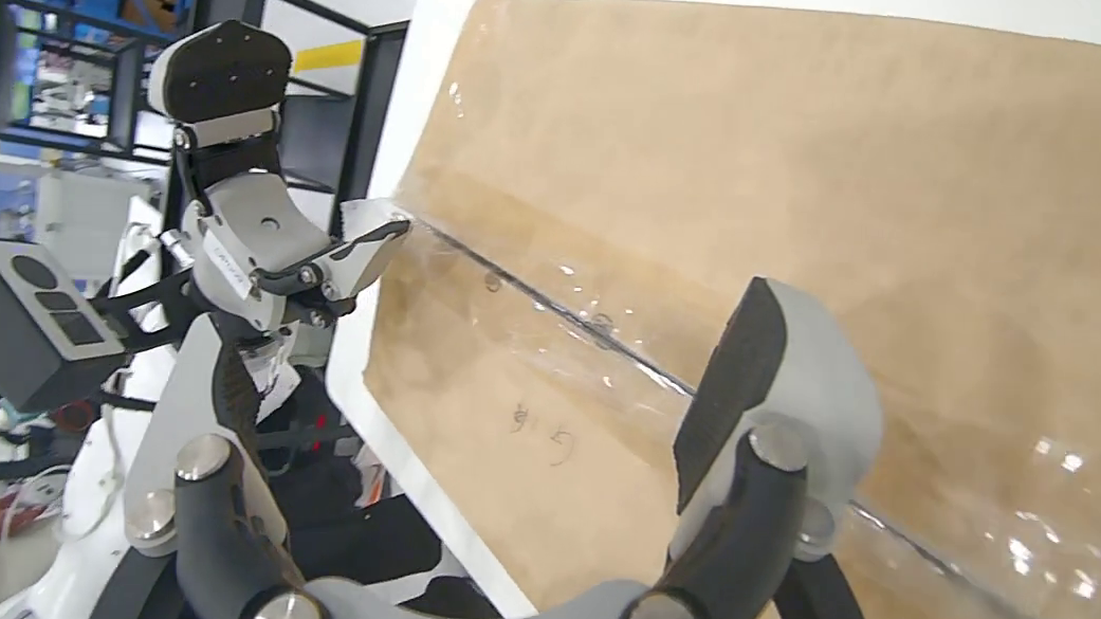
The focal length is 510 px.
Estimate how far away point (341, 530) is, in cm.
98.8
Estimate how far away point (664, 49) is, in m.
0.21
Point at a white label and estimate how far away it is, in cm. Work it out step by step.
Position in the image: (216, 249)
Opposite edges: (205, 233), (248, 293)
Size in pixels = √((248 − 205)² + (293 − 233)²) = 74 px
Actual size ≈ 3.8 cm
Distance = focal length × actual size ÷ size in pixels = 510 × 3.8 ÷ 74 = 26.2 cm
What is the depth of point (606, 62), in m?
0.23
